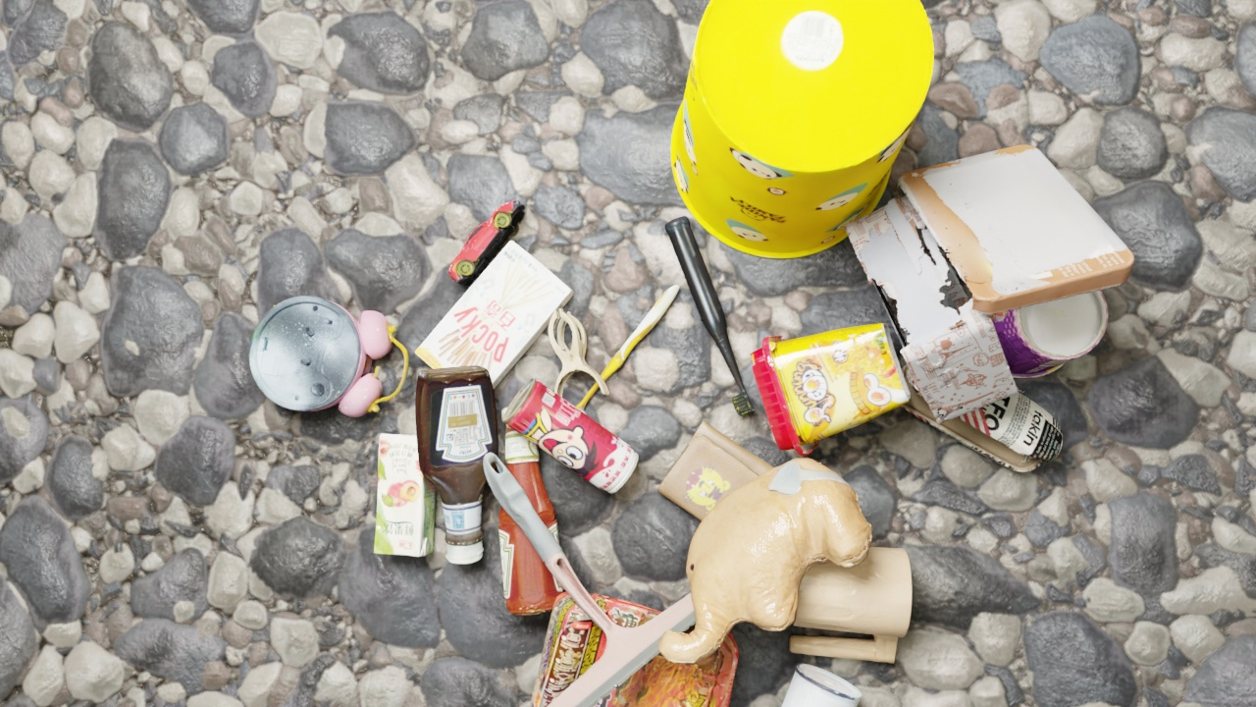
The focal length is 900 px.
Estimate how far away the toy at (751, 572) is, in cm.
82.7
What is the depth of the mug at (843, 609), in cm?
87.7
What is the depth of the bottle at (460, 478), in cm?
90.0
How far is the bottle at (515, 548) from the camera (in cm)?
91.0
